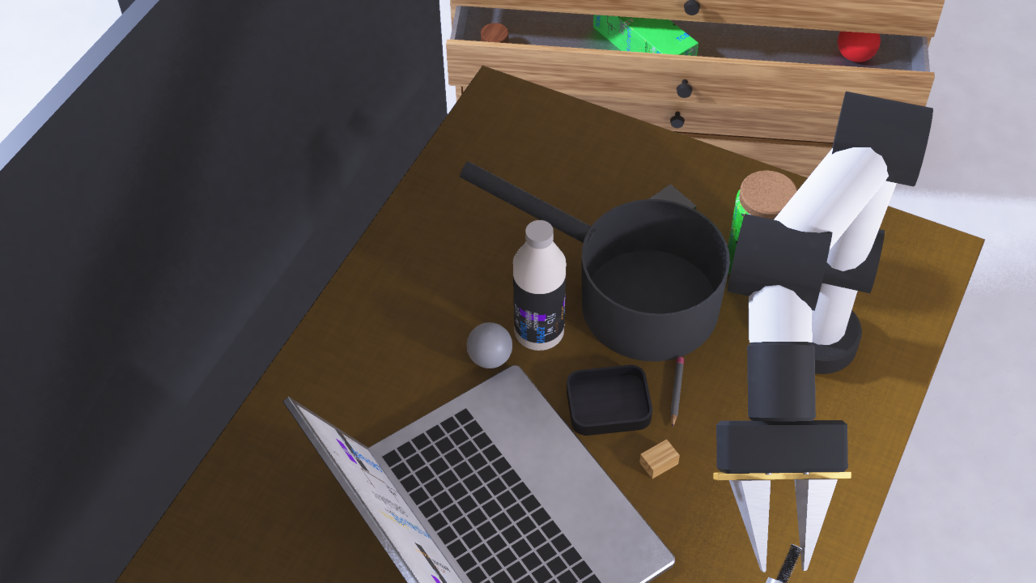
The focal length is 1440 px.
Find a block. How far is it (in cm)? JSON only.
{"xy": [659, 458], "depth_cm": 158.2}
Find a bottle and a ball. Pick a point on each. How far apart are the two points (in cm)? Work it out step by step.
Bottle: pixel (539, 289), depth ≈ 159.5 cm
Ball: pixel (489, 345), depth ≈ 163.8 cm
Difference across the image ≈ 8.5 cm
Depth difference = 163.8 - 159.5 = 4.3 cm
Total distance = √(difference across the image² + depth difference²) = √(8.5² + 4.3²) = 9.5 cm
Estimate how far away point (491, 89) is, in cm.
194.6
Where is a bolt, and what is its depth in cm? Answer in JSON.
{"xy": [787, 565], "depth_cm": 123.5}
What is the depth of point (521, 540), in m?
1.531
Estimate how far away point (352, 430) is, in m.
1.630
